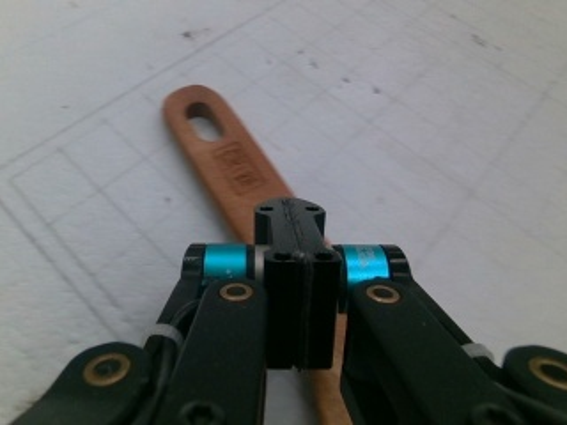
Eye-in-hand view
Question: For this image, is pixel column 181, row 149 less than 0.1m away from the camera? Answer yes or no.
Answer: no

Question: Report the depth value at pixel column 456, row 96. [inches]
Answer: About 7.1in from the camera.

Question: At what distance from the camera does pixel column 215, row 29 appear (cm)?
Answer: Depth: 17.7cm.

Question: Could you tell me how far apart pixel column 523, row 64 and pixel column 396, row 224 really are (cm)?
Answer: Approximately 12.4cm.

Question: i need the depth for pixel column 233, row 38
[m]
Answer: Around 0.176m.

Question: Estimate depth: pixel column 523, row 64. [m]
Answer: I'd say 0.199m.

